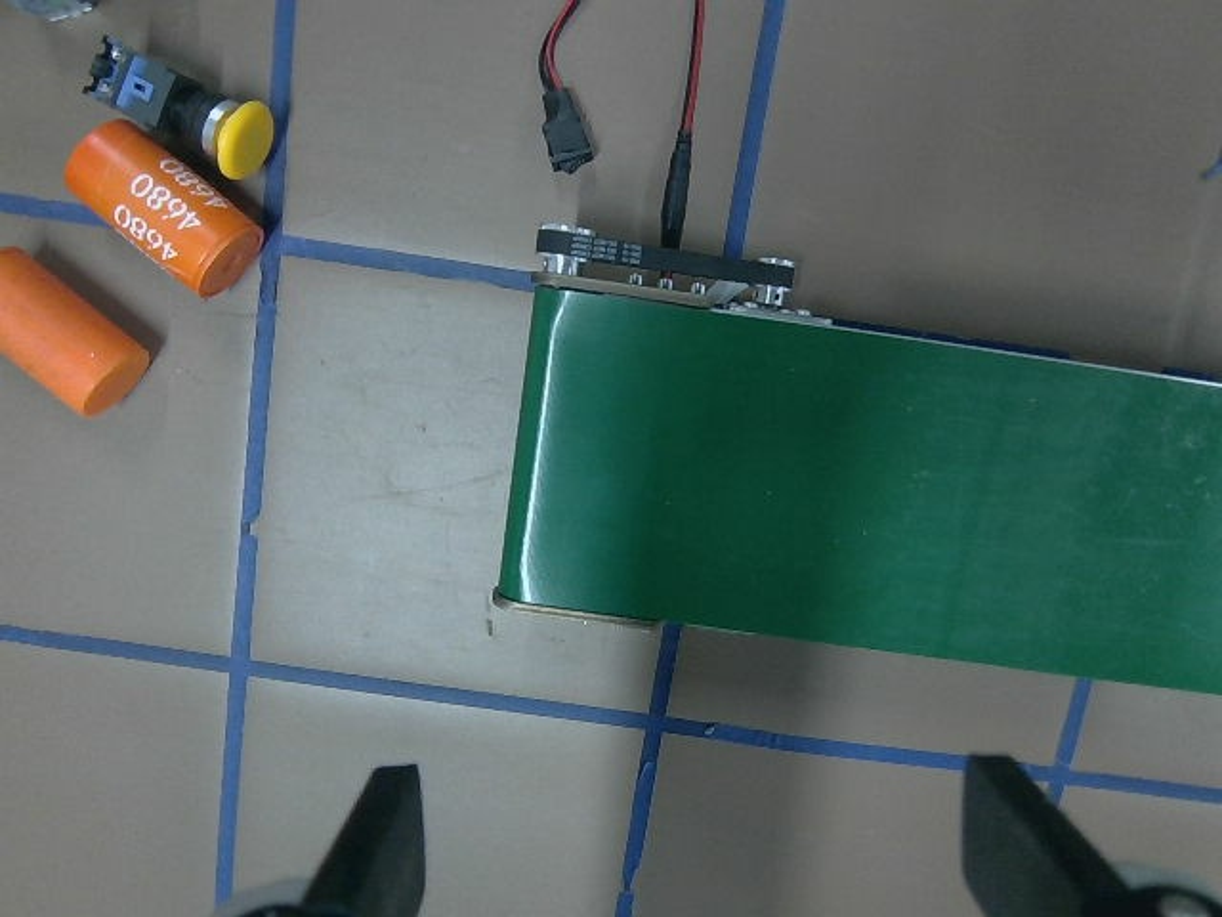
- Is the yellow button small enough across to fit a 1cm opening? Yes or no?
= No
